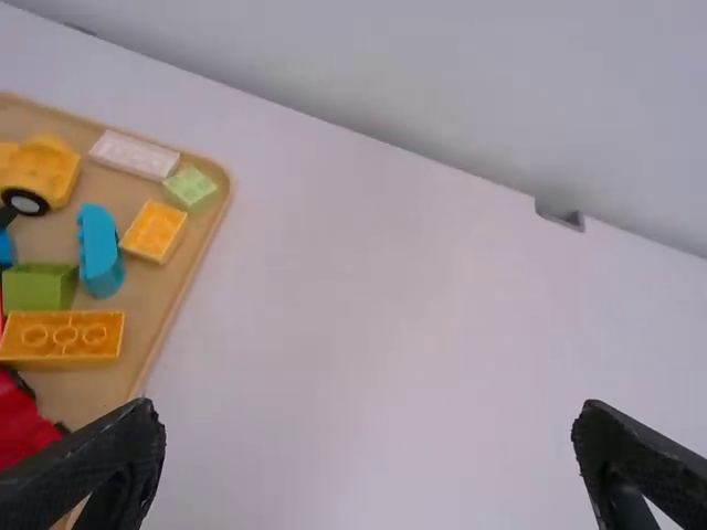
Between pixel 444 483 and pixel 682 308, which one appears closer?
pixel 444 483

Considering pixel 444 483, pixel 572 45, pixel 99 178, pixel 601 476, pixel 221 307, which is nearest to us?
pixel 601 476

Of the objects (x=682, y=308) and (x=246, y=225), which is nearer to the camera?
(x=246, y=225)

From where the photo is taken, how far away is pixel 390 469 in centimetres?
30.2

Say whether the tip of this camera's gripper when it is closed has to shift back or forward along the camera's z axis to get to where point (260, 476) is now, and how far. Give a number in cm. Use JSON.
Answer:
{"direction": "forward", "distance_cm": 18.2}

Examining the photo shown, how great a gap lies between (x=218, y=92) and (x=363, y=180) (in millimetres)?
185

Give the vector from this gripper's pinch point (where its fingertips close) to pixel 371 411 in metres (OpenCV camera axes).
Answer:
(0.006, 0.071, 0.226)

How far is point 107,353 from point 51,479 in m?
0.24

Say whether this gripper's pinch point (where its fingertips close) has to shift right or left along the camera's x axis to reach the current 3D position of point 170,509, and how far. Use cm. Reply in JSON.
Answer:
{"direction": "left", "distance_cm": 11.5}

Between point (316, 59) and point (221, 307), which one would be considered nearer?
point (221, 307)

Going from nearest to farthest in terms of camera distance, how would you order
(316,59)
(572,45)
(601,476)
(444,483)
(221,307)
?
1. (601,476)
2. (444,483)
3. (221,307)
4. (572,45)
5. (316,59)

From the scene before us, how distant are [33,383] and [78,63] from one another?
33.0cm

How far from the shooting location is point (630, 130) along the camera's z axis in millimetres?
458

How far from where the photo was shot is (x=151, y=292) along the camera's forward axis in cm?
31.8

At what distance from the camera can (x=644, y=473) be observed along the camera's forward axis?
0.07 meters

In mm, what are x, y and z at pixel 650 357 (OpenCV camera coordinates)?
(289, 89, 431)

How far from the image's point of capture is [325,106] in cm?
50.0

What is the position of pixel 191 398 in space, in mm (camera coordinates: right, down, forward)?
(-116, 87, 290)

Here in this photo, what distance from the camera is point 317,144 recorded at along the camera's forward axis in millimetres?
462

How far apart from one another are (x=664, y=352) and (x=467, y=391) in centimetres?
24.1

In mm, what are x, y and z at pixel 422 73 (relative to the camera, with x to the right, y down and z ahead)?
(62, -205, 449)

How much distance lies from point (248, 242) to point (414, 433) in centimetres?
20.6

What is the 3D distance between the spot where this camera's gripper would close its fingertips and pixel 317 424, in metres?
0.23

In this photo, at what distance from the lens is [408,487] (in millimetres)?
299

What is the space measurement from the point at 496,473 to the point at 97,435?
313 millimetres

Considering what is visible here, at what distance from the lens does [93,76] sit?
0.42 m

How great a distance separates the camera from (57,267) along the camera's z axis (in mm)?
295
